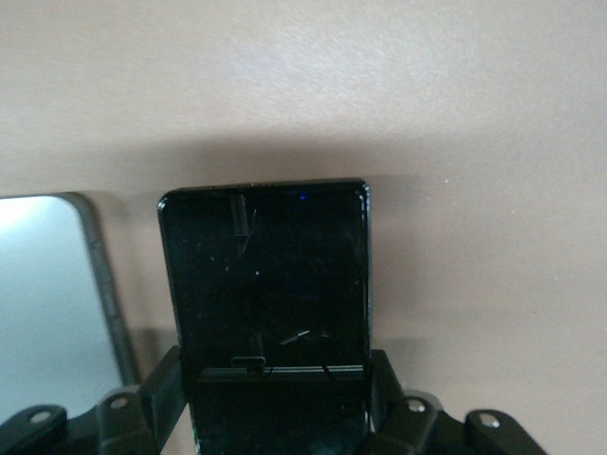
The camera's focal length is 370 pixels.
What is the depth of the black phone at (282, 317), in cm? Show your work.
Actual size: about 6.8 cm
Endpoints: (175, 317), (369, 317)
Size in the image = 369 - 175 = 194 px
Distance = focal length * actual size / size in the image = 370 * 6.8 / 194 = 13.0 cm
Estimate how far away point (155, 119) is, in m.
0.136
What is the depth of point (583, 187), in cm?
13.6
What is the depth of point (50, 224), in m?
0.140
